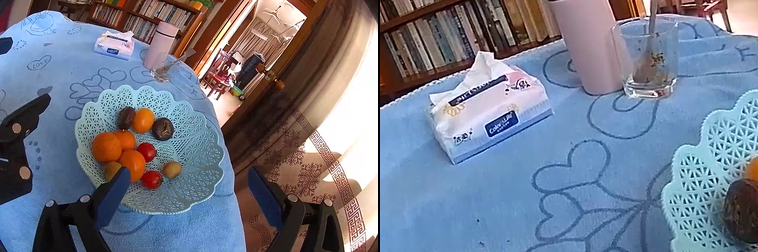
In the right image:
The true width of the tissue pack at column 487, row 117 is 12.3 cm.
